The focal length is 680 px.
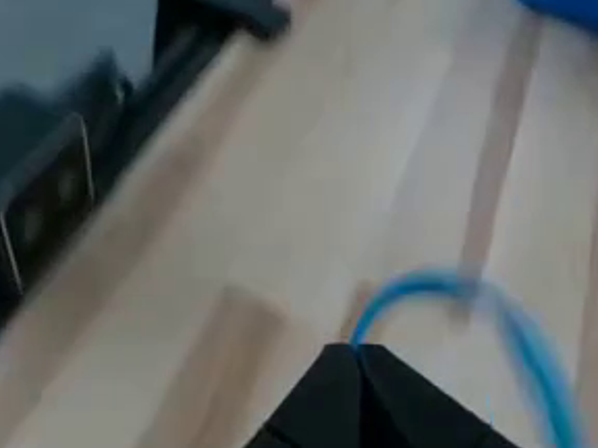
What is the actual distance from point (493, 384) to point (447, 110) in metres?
0.144

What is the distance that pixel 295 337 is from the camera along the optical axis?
0.759ft

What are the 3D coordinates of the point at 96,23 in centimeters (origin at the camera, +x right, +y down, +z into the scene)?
(-47.7, -47.0, 160.9)

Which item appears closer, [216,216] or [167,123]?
[216,216]

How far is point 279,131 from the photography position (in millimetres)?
292

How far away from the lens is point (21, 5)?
1591 mm

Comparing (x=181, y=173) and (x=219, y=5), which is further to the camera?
(x=219, y=5)

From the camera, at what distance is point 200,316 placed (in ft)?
0.748

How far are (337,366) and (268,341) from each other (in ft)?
0.445

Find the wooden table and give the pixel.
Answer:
(248, 191)

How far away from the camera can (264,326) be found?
231mm

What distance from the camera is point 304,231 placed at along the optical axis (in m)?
0.262

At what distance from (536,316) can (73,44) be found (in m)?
1.484

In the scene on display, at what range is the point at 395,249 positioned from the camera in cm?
26.6

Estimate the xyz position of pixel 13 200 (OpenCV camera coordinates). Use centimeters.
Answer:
(-7.7, -0.6, 18.1)

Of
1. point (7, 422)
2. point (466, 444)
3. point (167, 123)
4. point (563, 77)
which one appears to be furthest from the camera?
point (563, 77)

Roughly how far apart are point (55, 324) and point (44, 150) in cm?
5.8

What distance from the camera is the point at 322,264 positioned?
25.3 cm
